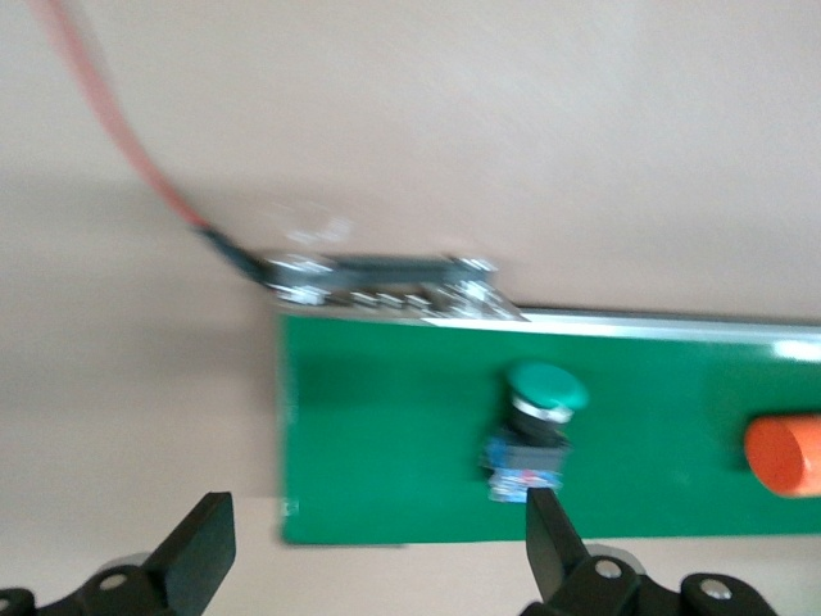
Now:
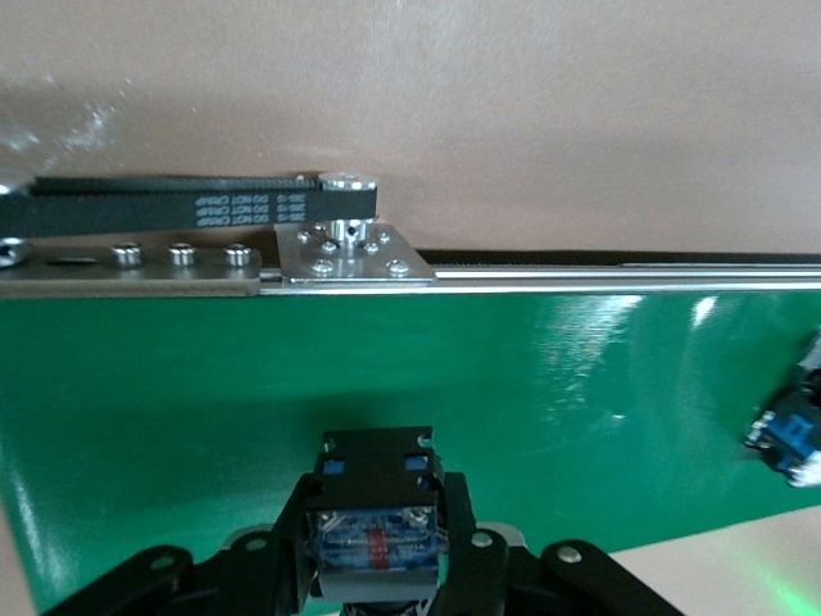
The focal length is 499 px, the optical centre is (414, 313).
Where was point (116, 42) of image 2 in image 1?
[358, 188]
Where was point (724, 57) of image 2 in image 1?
[735, 181]
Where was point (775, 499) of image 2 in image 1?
[804, 519]
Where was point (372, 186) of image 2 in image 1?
[492, 265]
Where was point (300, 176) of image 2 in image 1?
[447, 257]
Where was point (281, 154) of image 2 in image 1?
[437, 244]
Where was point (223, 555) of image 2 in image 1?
on the gripper
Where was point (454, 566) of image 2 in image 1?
on the gripper
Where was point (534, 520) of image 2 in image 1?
[591, 494]
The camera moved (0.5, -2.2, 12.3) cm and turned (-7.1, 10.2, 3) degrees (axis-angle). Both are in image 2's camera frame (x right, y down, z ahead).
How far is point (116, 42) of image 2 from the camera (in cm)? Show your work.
In image 1: (358, 188)
Lens distortion: small
Corrected for the turn = (358, 188) rotated by (7.1, -10.2, -3) degrees = (252, 119)
Shift in x = 252 - 116 = 136 px
Pixels from centre = 252 - 414 = -162 px
Depth = (focal length * move right - pixels from centre * move ahead) / shift = (499 * 0.5 - (-162) * 12.3) / 136 = (249.5 - (-1992.6)) / 136 = 2242.1 / 136 = 16.5 cm
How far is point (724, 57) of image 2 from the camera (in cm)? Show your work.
In image 1: (735, 181)
Lens distortion: small
Corrected for the turn = (735, 181) rotated by (7.1, -10.2, -3) degrees = (623, 114)
Shift in x = 623 - 724 = -101 px
Pixels from centre = 623 - 414 = 209 px
Depth = (focal length * move right - pixels from centre * move ahead) / shift = (499 * 0.5 - 209 * 12.3) / (-101) = (249.5 - 2570.7) / (-101) = -2321.2 / (-101) = 23.0 cm
